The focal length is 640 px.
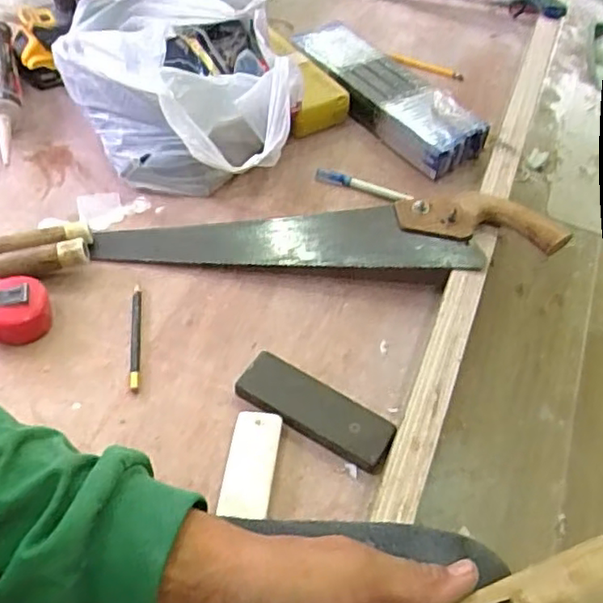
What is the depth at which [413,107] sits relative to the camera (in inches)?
34.79

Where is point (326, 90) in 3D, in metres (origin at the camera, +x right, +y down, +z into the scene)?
(0.036, -0.303, 0.914)

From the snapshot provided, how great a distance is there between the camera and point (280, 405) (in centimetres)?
60.3

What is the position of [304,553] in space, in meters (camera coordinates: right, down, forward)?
(0.001, 0.127, 0.323)

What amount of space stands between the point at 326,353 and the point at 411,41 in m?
0.721

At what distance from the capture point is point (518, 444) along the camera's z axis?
40.52 inches

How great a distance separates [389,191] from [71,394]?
454mm

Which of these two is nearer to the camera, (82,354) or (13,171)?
(82,354)

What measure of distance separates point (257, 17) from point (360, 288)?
0.362 meters

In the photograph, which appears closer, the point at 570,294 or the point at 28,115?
the point at 28,115

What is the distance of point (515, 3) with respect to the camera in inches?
45.79

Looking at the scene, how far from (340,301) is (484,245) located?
17.3 cm

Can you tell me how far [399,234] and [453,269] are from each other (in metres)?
0.073

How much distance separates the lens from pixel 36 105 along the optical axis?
2.889 feet

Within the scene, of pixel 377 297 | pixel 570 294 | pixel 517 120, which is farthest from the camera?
pixel 570 294

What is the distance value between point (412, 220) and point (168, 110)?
11.95 inches

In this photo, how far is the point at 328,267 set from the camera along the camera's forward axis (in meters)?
0.711

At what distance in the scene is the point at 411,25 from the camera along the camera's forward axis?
1.143 meters

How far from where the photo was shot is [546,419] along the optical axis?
1.068 metres

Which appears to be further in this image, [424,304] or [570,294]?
[570,294]

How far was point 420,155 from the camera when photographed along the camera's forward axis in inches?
33.51

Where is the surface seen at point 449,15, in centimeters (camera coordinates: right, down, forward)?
(27.8, -53.6, 119.7)

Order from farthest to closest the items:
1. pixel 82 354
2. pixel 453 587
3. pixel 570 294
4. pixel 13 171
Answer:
pixel 570 294, pixel 13 171, pixel 82 354, pixel 453 587
